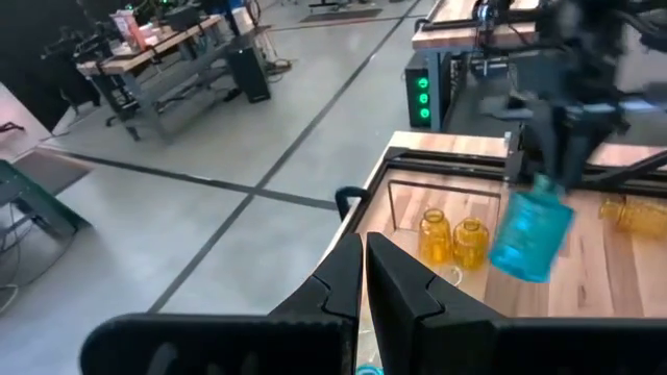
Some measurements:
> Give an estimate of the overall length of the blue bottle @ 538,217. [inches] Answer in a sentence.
A ruler laid along the blue bottle @ 538,217 would read about 4.0 inches.
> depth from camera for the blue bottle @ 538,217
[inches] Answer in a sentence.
The distance between the camera and the blue bottle @ 538,217 comes out to 12.9 inches.
